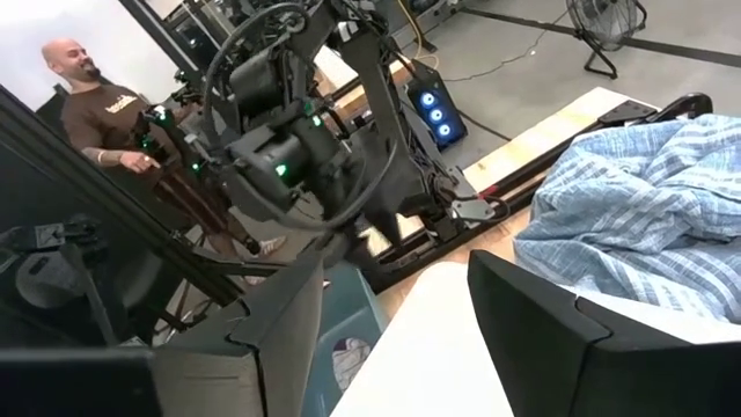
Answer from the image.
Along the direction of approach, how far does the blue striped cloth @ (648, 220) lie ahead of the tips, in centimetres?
About 28.4 cm along the axis.
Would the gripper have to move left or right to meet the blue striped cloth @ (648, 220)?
The blue striped cloth @ (648, 220)? right.
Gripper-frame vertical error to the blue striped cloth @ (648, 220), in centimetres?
Go 10.1 cm down.
